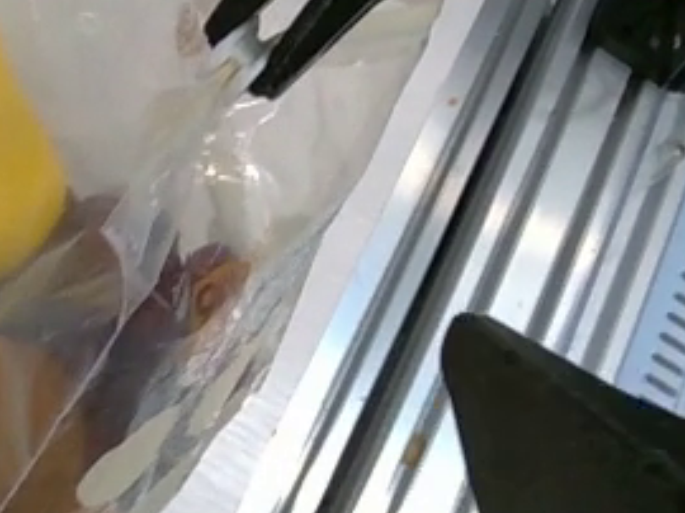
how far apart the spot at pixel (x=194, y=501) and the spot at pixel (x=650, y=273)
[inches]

~9.7in

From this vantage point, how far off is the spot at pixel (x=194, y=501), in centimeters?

~39.7cm

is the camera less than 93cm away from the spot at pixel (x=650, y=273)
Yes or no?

Yes

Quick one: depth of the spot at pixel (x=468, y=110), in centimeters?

~48.0cm

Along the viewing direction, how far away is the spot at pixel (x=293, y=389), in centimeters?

~42.0cm

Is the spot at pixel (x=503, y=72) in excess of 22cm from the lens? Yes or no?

Yes

